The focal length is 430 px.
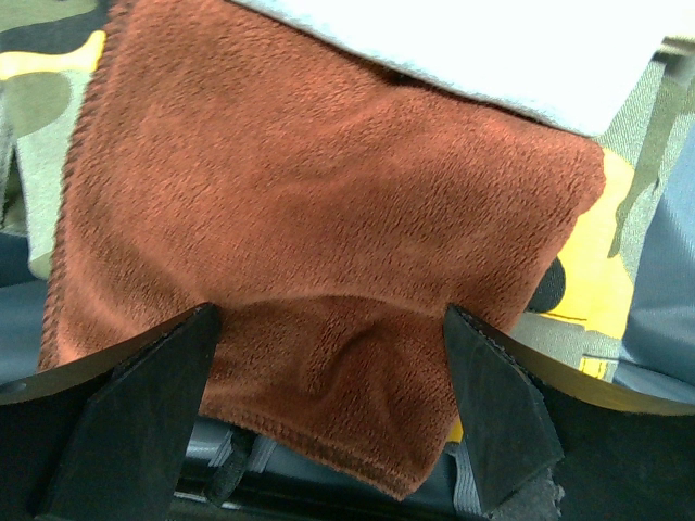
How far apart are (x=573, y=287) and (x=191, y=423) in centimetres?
14.4

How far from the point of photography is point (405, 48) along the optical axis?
0.11 meters

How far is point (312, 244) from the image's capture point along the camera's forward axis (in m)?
0.13

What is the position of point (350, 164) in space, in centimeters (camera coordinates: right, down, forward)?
(0.1, -3.1, 12.7)

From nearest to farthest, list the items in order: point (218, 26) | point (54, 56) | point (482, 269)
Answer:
point (218, 26)
point (482, 269)
point (54, 56)

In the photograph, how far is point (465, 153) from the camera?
121 millimetres

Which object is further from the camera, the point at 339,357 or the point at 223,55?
the point at 339,357

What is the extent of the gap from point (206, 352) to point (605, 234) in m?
0.15

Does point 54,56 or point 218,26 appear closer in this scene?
point 218,26

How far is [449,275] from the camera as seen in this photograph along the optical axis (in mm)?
133

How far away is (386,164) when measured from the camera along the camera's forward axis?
127mm

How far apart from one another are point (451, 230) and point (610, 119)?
0.206ft

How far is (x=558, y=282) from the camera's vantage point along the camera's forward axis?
0.536 ft

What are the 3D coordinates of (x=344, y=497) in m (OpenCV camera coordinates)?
(-0.001, 0.101, 0.185)

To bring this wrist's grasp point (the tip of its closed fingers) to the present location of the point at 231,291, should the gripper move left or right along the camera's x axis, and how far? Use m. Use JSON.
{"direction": "left", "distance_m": 0.031}

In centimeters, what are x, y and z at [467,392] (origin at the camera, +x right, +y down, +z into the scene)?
(3.4, 3.6, 12.2)

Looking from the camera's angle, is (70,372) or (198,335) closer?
(70,372)

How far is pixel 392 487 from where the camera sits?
147 millimetres

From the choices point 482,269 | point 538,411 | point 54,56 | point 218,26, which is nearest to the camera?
point 538,411

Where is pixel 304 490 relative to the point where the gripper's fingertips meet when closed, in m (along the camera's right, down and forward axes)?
(-0.013, 0.081, 0.035)

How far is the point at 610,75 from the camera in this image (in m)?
0.12

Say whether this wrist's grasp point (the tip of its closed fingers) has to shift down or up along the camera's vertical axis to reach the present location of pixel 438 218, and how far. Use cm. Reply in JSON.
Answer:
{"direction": "up", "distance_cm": 3.1}

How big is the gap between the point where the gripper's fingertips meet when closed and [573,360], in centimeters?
10.0

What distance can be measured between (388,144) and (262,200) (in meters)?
0.04

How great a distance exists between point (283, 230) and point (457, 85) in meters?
0.07

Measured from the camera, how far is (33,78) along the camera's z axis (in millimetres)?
156

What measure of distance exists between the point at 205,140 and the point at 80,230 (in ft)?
0.16
